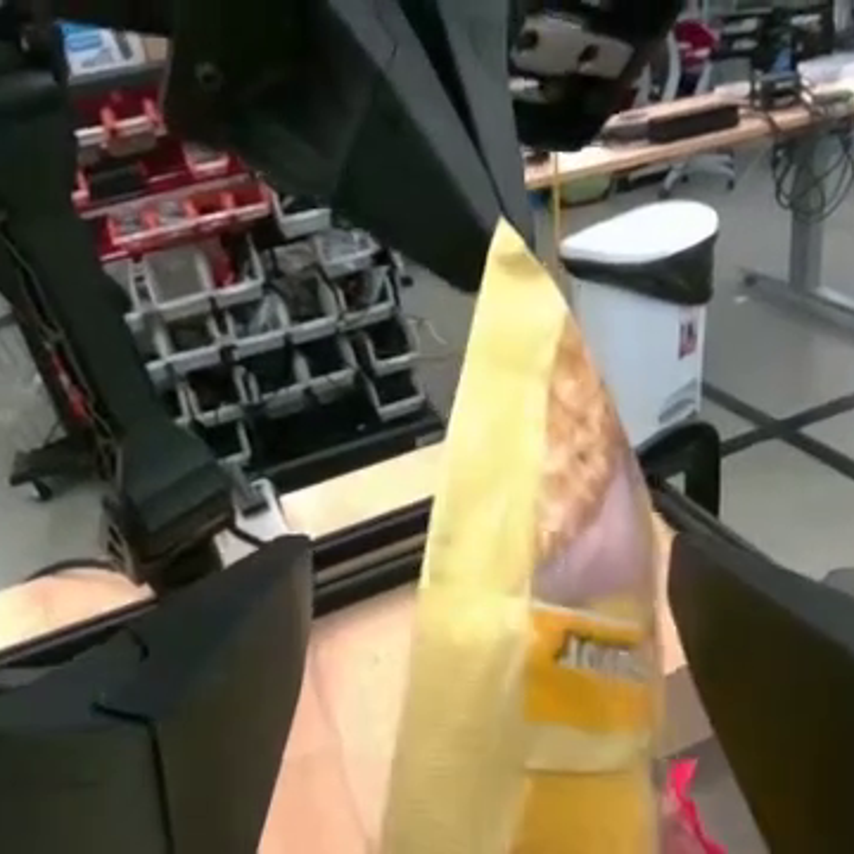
Looking through the wrist camera, the vertical separation between the gripper's forward line and the yellow packet is 0.5 cm down.
The left/right displacement of the yellow packet relative to the tool tip is 0.4 cm to the right.
